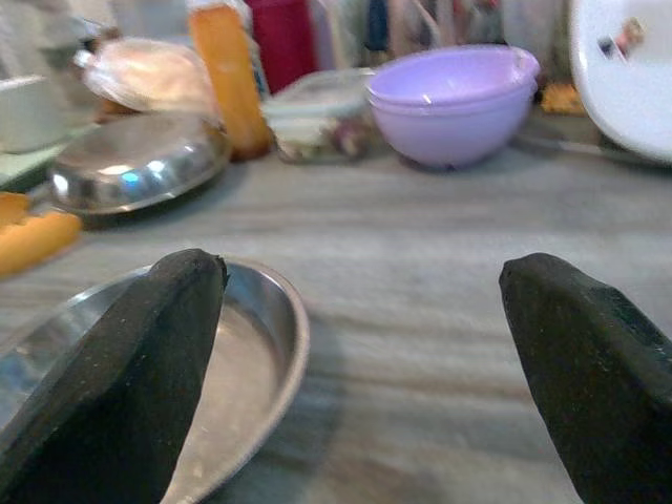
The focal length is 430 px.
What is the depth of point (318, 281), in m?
0.258
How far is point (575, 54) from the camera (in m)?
0.317
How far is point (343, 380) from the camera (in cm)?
19.2
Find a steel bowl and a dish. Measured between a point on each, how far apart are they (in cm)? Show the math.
Steel bowl: at (139, 162), depth ≈ 37.1 cm
Dish: at (259, 352), depth ≈ 19.7 cm
Difference across the image ≈ 18.2 cm
Depth difference = 37.1 − 19.7 = 17.4 cm
Total distance = √(difference across the image² + depth difference²) = √(18.2² + 17.4²) = 25.2 cm
